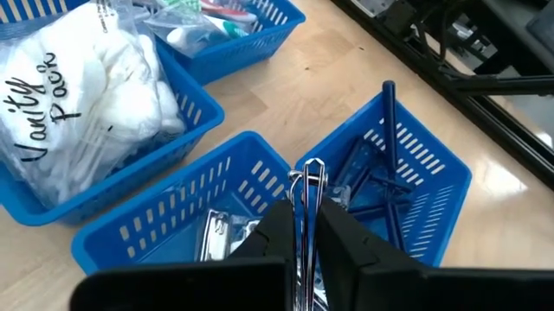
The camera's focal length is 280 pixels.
<question>What's farther from the viewpoint: the blue basket near <177, 216> or point <43, 34>?
a: point <43, 34> b: the blue basket near <177, 216></question>
<answer>b</answer>
<question>I'd like the distance from the camera to point <147, 19>.
a: 32 cm b: 17 cm</question>
<answer>b</answer>
<question>I want to know how far point <356, 40> is from the camera.
a: 42 cm b: 27 cm c: 103 cm d: 66 cm</question>
<answer>a</answer>
